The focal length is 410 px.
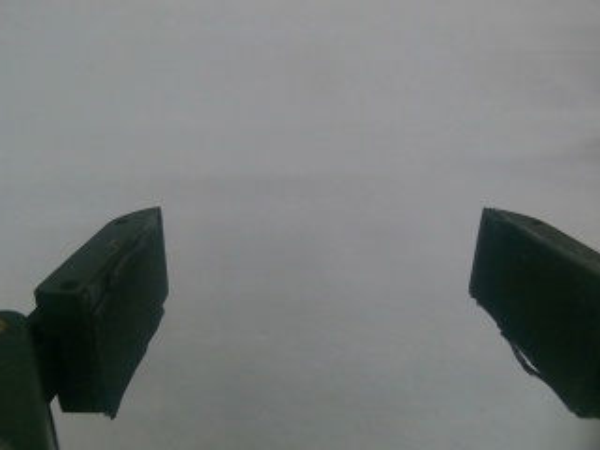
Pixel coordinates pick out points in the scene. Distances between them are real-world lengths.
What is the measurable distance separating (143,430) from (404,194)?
0.14 meters

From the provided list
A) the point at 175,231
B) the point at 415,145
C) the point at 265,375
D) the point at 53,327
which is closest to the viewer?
the point at 53,327

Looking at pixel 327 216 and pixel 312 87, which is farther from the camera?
pixel 312 87

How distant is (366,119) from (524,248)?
138 mm

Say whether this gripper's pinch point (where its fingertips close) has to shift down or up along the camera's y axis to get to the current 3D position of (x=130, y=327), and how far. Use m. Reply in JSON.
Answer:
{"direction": "down", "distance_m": 0.017}

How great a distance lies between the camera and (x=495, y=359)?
5.61 inches

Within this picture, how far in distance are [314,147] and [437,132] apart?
6.6 cm

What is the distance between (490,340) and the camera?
14.6 centimetres

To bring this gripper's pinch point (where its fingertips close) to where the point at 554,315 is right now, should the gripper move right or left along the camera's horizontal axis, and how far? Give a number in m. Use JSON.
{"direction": "right", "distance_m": 0.044}

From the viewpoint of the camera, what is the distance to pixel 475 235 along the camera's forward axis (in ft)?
0.57

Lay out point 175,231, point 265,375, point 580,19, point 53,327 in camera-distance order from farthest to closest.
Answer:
point 580,19
point 175,231
point 265,375
point 53,327

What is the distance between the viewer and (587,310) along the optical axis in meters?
0.07

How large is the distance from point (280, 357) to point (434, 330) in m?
0.06

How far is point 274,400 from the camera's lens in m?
0.13

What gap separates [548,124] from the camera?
0.22m

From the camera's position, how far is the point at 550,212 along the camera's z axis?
0.19 m

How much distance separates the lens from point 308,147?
0.19 metres

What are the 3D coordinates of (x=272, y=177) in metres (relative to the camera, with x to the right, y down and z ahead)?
(-0.012, -0.021, 0.179)

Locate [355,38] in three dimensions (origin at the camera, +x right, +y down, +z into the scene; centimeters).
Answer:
(3.4, -11.6, 25.4)

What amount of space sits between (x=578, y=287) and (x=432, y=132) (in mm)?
148

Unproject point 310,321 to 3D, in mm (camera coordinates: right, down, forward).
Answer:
(3, 34, 142)

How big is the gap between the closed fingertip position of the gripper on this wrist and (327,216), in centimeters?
5.9

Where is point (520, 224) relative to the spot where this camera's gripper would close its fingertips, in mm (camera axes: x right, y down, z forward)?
(43, -2, -24)

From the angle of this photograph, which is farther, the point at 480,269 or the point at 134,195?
the point at 134,195

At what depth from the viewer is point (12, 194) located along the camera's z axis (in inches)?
6.22

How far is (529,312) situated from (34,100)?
22.0 centimetres

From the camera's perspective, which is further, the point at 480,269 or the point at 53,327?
the point at 480,269
